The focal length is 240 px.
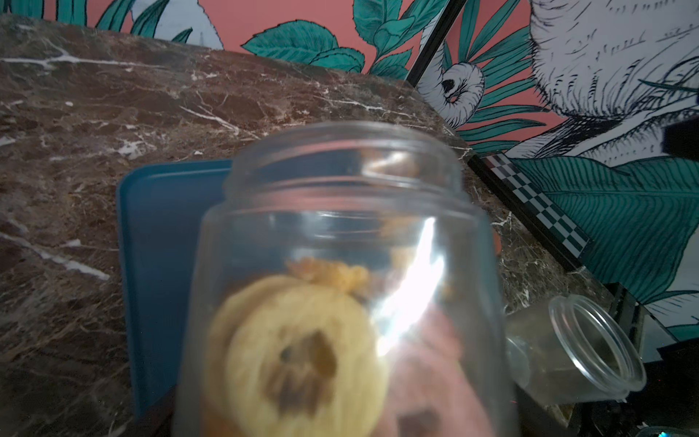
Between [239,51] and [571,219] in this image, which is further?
[571,219]

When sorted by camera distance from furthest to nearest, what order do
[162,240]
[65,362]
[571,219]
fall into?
[571,219] → [162,240] → [65,362]

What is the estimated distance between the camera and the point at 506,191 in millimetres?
534

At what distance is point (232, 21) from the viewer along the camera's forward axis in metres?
0.472

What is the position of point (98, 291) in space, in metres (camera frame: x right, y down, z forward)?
(-0.186, 0.057, 0.186)

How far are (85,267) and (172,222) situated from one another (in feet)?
0.216

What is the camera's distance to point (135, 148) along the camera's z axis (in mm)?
269

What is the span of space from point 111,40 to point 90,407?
0.439 m

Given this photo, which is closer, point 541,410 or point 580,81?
point 541,410

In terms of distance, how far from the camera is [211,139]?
0.320 meters

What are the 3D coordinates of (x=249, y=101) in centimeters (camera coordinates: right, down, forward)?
(-15.2, -16.9, 40.0)

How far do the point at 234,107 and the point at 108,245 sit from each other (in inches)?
9.66

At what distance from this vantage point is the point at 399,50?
72.9 cm

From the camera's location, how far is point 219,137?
1.075 feet

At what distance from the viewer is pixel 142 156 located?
26.7 centimetres

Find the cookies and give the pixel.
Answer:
[299,352]

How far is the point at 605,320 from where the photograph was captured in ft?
0.824

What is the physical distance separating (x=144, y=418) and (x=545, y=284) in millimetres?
550
